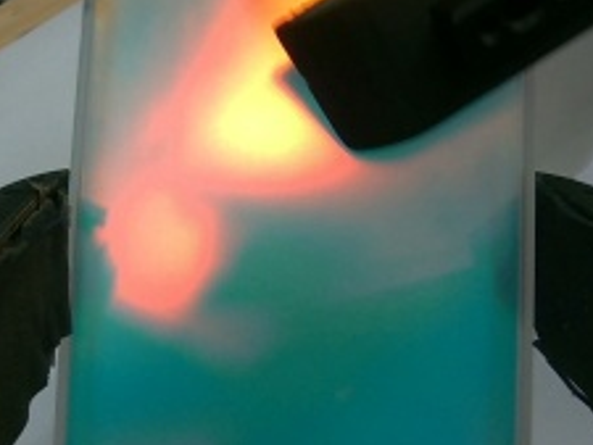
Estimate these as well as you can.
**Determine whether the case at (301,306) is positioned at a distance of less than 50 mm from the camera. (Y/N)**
N.

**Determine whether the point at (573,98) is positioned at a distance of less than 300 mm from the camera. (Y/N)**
Y.

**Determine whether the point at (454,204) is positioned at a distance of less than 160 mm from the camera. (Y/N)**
Y.

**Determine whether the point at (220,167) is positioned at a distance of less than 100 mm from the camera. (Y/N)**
Y.

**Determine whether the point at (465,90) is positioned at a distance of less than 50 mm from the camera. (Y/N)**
N.

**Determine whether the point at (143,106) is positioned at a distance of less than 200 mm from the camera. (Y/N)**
Y.

